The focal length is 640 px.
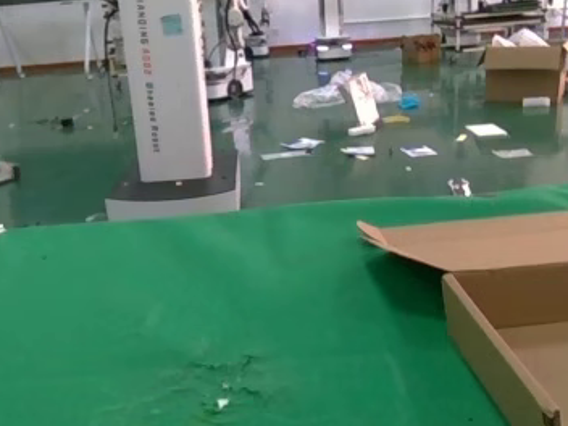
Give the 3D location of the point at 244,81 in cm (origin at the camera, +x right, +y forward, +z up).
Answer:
(-31.4, 494.4, 103.0)

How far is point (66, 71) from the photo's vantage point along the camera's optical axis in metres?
6.28

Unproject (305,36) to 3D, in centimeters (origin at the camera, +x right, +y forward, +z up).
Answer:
(20.8, 622.2, 173.6)

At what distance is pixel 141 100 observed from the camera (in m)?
2.24

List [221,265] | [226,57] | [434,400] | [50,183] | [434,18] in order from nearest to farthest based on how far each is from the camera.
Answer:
[434,400]
[221,265]
[50,183]
[226,57]
[434,18]

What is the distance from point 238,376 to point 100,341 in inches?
5.39

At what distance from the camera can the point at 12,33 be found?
6139 mm

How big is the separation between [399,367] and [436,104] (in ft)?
13.57

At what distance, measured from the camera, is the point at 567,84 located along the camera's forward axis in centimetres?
447.5

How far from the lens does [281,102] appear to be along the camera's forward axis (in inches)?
184.77

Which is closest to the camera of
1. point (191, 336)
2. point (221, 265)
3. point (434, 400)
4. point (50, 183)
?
point (434, 400)

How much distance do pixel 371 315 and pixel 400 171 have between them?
9.005ft

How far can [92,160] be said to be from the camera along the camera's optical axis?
383.6 centimetres

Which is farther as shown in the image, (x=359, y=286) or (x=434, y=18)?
(x=434, y=18)

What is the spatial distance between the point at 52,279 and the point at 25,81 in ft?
20.24

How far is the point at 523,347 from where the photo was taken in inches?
19.60

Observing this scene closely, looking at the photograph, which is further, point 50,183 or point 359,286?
point 50,183

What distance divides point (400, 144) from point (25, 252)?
124.35 inches

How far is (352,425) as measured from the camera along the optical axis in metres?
0.43

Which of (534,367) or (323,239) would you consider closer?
(534,367)

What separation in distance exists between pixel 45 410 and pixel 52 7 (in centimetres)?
632.9

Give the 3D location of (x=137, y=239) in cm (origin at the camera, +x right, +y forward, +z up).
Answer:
(-17.3, 74.1, -3.1)

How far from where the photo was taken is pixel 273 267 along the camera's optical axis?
2.180ft
